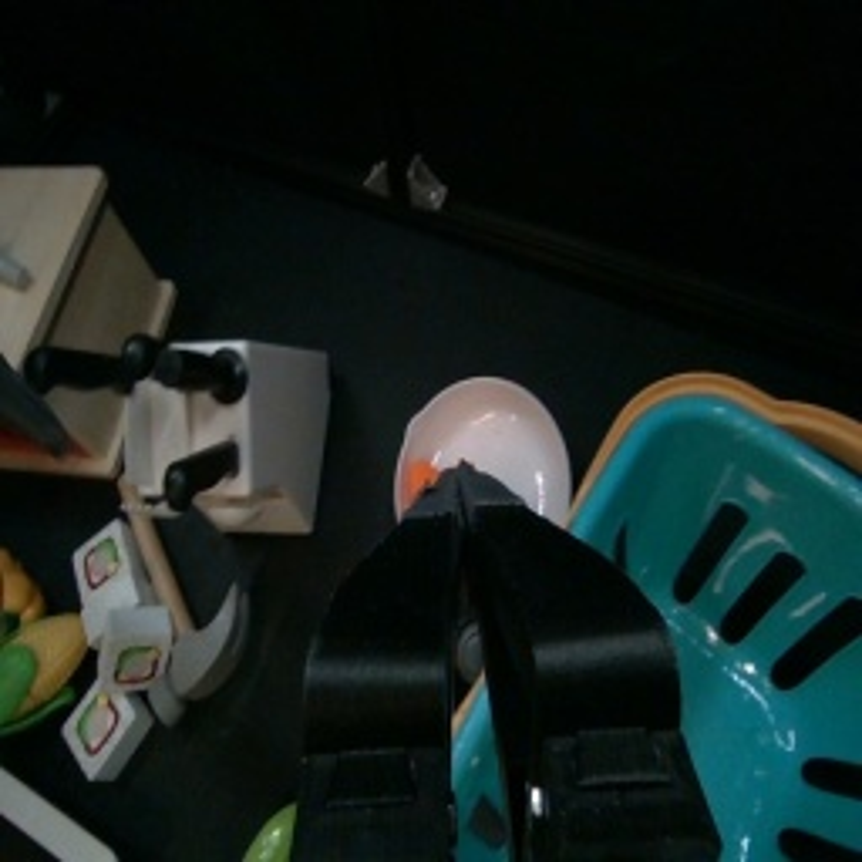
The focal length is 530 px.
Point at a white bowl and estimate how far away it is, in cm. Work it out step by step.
Pixel: (479, 442)
Edge pixels: (402, 448), (567, 452)
Size in pixels = sqrt((567 - 402)^2 + (452 - 448)^2) = 165 px
Physical size ≈ 11.2 cm
Depth = focal length * physical size / size in pixels = 530 * 11.2 / 165 = 36.0 cm
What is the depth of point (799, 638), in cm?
29.0
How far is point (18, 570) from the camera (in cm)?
36.9
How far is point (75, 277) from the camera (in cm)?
39.3
